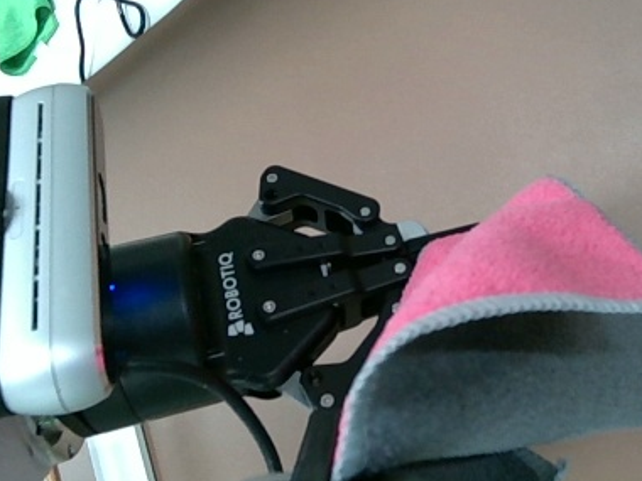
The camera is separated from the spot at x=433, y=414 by 15.5 centimeters.
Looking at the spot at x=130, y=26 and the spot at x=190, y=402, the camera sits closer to the spot at x=190, y=402.
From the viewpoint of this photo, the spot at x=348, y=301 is 28.3 centimeters away.
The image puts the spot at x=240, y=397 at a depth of 27.9 centimeters.
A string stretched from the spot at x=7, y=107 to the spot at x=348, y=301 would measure 16.3 centimeters.
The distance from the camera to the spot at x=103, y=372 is 25.6 centimeters.
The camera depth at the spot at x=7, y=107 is 28.2 centimeters.
